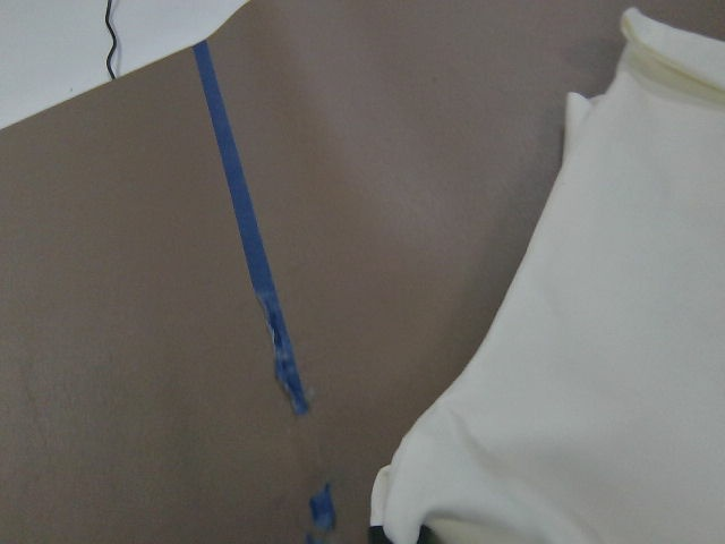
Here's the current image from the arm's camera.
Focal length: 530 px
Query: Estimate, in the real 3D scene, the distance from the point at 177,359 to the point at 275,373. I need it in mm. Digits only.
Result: 49
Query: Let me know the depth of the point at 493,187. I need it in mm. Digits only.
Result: 244
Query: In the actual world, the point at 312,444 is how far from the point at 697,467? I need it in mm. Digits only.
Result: 135
